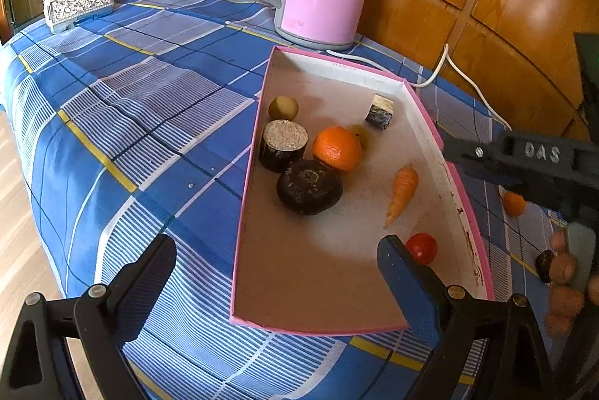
(1) Would you mind estimating how wide the tangerine at [337, 146] is, in cm?
Solution: 3.8 cm
(2) Out of the carrot at [405, 183] and the cherry tomato at [422, 246], which is closer in?
Solution: the cherry tomato
(3) At what distance from the camera does the tangerine at [337, 146] appear, in cm?
Solution: 18.6 cm
